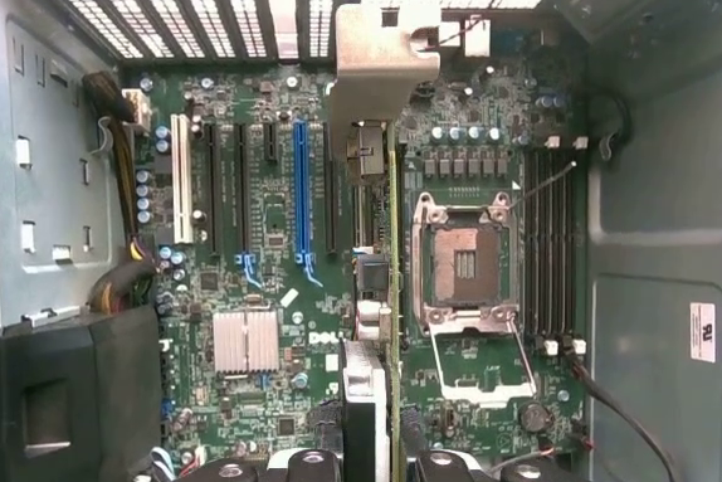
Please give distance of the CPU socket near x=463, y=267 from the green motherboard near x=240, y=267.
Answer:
15.9 centimetres
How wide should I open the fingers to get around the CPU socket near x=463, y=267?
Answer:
7.7 centimetres
